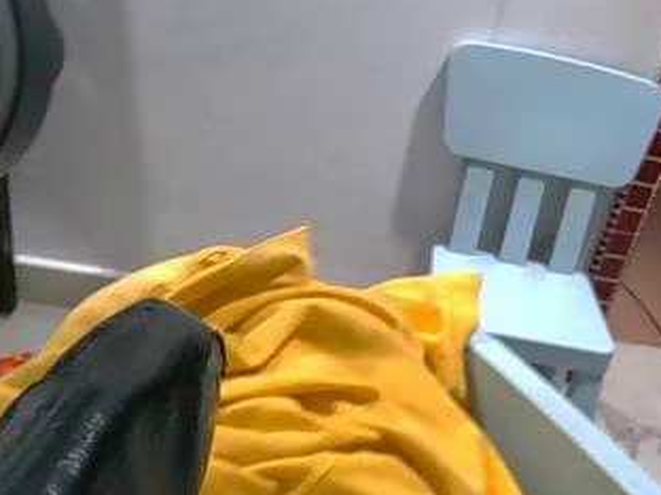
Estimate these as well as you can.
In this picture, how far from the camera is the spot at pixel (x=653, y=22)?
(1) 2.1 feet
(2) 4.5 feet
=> (2)
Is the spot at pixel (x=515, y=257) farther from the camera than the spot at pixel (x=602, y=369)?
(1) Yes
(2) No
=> (1)
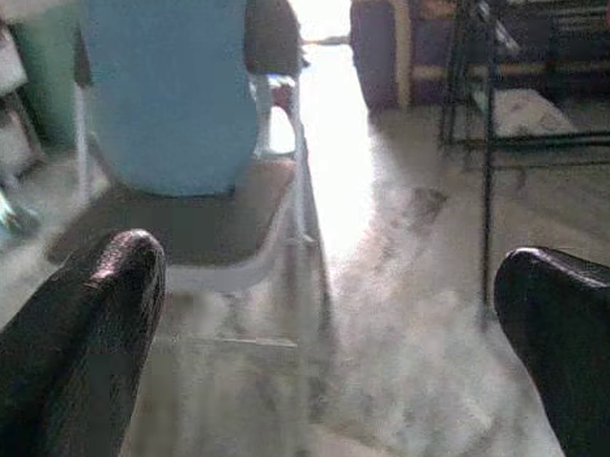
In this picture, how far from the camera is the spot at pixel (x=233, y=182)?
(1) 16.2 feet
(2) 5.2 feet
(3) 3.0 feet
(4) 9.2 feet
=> (3)
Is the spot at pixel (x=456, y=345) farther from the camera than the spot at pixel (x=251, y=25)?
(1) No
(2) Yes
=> (2)
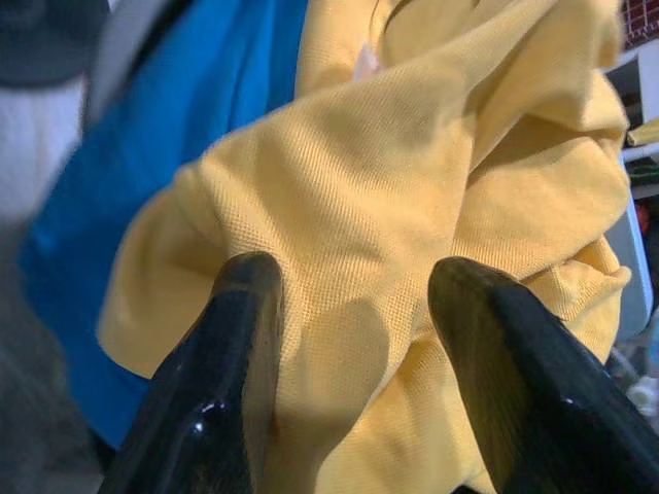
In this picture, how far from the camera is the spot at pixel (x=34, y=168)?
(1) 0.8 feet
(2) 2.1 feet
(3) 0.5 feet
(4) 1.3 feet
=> (2)
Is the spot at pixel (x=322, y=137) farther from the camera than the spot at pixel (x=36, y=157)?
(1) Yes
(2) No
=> (2)
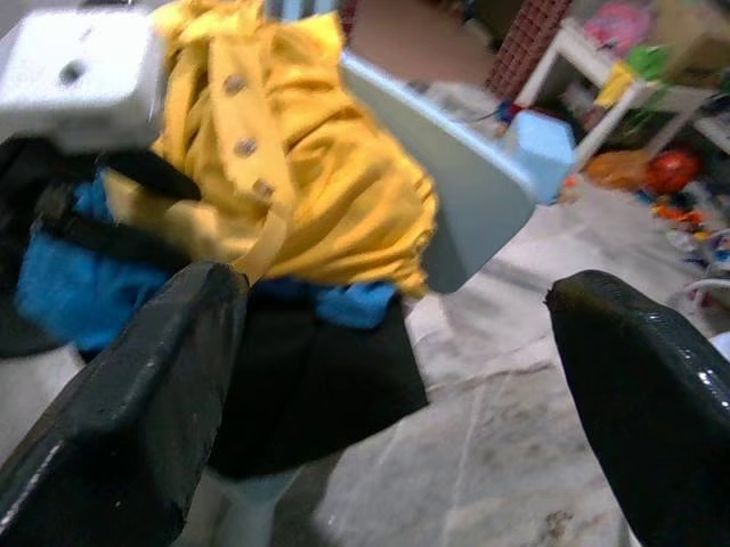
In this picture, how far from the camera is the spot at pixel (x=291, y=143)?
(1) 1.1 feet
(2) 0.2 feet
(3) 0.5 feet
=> (1)
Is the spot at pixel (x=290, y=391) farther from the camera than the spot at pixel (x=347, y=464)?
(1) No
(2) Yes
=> (1)
